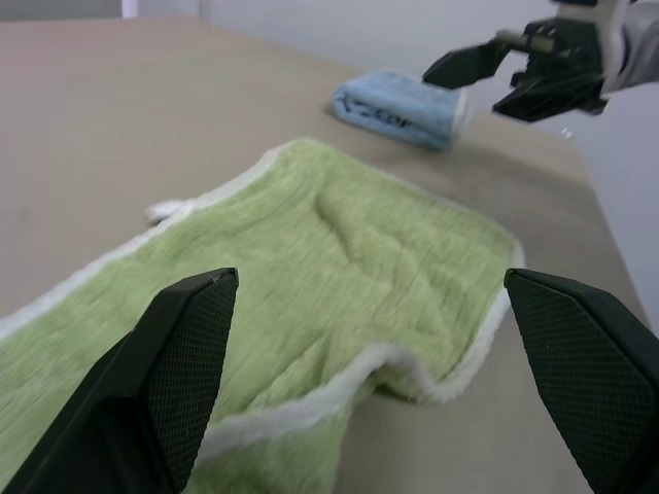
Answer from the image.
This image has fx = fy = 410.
Operator: From where this photo was taken, how far away is point (449, 404) (centimetres)?
Robot: 17.7
Operator: What is the Euclidean distance between point (143, 328) and point (449, 404) (centimetres)?
Robot: 14.8
Operator: Distance between point (423, 108) and point (581, 435) please
(Unit: centimetres)
Robot: 39.3
Operator: camera to point (423, 108) distance pls
(Unit: centimetres)
Robot: 41.8
Operator: Say which is nearer to the lens: point (271, 453) or point (581, 435).
Robot: point (581, 435)
Operator: How far from the camera would you say point (174, 480) is (centimetres)?
Robot: 6.6
Operator: which is deeper point (552, 62) or point (143, 328)
Robot: point (552, 62)
